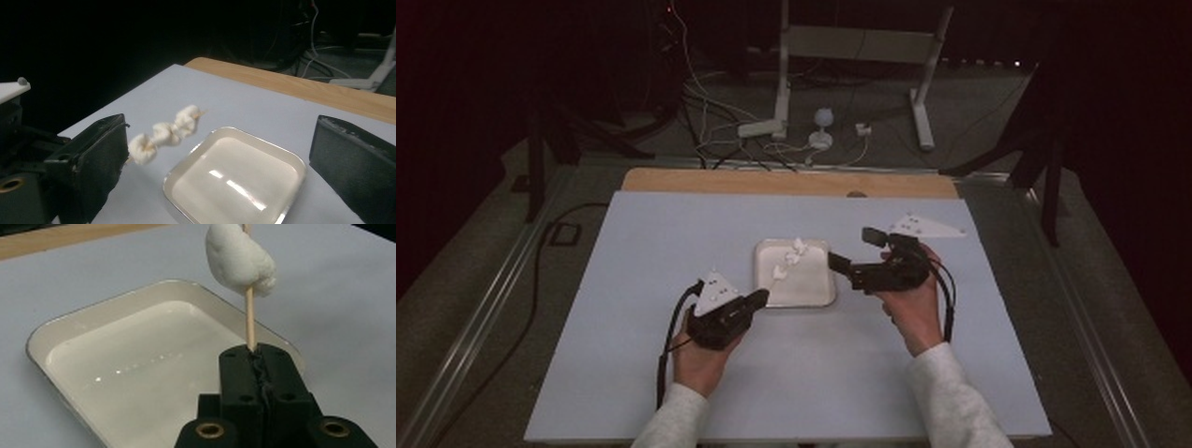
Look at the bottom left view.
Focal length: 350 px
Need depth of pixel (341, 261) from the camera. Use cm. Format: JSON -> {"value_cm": 41.6}
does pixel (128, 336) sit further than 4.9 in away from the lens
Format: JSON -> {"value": true}
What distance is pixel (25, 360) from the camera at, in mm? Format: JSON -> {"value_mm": 250}
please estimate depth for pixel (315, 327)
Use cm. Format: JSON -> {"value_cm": 30.7}
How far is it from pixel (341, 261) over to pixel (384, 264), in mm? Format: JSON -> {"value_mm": 56}
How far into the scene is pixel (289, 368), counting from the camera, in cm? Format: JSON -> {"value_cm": 9.2}
